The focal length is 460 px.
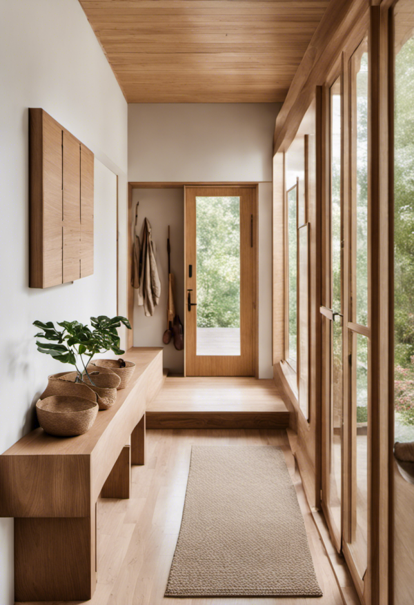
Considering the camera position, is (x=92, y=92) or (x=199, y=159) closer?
(x=92, y=92)

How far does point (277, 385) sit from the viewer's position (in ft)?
14.0

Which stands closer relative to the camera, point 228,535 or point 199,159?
point 228,535

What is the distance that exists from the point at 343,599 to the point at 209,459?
143 cm

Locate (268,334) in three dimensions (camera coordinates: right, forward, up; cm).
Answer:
(60, 451, -31)

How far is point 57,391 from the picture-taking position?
200 cm

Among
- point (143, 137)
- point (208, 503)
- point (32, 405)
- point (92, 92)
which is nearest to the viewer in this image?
point (32, 405)

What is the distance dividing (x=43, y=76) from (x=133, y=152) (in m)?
2.35

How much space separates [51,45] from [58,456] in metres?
1.86

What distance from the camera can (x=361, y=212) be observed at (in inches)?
67.0

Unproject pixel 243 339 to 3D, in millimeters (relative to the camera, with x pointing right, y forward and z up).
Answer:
(370, 4676, -374)

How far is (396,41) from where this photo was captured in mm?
1321

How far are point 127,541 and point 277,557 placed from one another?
69 centimetres

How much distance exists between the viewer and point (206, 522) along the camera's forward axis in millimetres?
2311

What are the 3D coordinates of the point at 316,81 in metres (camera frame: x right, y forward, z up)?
(0.58, 2.42, 1.17)

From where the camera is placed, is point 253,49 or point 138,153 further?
point 138,153

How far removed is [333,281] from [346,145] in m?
0.63

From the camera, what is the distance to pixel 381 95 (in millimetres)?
1400

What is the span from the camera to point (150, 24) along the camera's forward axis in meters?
2.89

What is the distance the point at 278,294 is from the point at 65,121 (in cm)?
260

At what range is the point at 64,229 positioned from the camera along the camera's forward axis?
7.29 ft

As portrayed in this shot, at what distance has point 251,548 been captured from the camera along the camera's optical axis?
2086 mm

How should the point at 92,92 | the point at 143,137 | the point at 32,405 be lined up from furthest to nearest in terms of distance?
the point at 143,137 > the point at 92,92 > the point at 32,405
